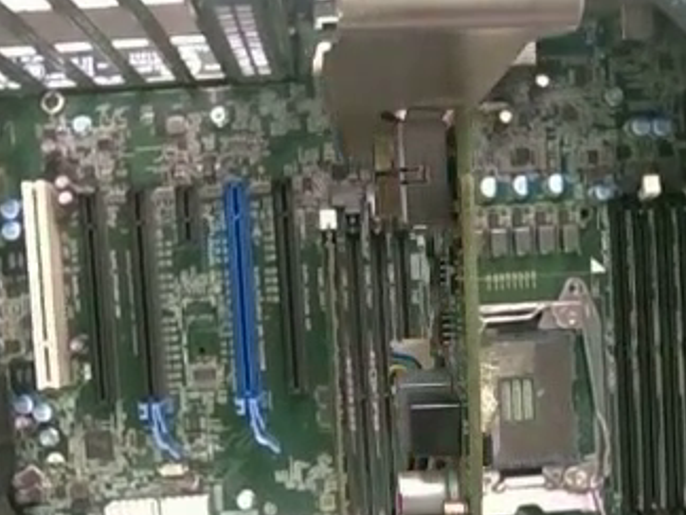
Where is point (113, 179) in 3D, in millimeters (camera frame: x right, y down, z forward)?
(-97, -33, 362)

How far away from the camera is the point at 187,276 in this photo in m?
0.358

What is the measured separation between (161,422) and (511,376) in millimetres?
149

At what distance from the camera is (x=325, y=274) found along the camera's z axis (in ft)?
1.170

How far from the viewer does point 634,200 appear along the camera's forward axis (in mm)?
356

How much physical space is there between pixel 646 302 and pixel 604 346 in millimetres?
26

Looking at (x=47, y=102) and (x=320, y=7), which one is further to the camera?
(x=47, y=102)

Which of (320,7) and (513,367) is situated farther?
(513,367)

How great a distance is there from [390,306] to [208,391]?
0.086 meters

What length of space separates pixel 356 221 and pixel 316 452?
10.0 centimetres

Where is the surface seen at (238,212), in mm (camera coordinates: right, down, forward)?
(-44, -18, 354)

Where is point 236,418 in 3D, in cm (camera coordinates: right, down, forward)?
(-4.6, 6.9, 35.4)

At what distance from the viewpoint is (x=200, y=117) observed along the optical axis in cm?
36.4

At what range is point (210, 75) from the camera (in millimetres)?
350

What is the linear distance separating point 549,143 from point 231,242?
14.2cm

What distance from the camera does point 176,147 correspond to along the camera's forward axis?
36.3 centimetres

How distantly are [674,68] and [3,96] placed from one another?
11.25 inches

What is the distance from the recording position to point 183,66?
0.340 m

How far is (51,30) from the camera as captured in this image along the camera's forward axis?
0.291 metres

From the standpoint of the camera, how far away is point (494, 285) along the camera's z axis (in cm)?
35.8

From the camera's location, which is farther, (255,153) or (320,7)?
(255,153)
